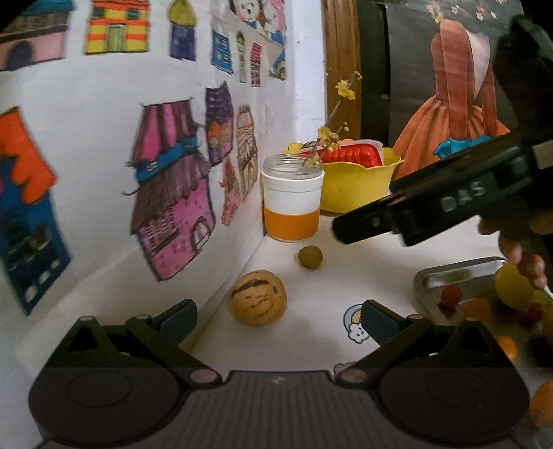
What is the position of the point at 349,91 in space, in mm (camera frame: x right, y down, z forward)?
(105, -220, 323)

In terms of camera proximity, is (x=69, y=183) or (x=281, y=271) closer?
(x=69, y=183)

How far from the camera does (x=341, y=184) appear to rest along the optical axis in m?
0.369

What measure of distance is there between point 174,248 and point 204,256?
0.036 meters

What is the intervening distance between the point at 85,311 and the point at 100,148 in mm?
79

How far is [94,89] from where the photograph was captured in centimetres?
7.9

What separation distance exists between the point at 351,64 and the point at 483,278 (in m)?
0.483

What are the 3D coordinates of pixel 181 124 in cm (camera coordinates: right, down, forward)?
(-6.1, -7.3, 14.3)

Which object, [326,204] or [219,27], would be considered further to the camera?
[326,204]

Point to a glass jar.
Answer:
(292, 199)

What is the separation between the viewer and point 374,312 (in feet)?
0.393

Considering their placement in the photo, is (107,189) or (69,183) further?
(107,189)

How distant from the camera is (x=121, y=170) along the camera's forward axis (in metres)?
0.110

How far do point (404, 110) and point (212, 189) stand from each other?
71.2cm

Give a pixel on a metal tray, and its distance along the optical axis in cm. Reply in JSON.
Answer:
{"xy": [449, 273], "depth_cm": 25.9}

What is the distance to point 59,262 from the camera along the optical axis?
8.3cm

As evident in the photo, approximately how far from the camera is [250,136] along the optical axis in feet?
0.919

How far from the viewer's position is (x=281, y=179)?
30.7 centimetres

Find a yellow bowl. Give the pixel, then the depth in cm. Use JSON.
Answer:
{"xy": [356, 183], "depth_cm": 36.6}

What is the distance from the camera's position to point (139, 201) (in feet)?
0.417

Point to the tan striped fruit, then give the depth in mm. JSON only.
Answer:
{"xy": [258, 298], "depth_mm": 202}
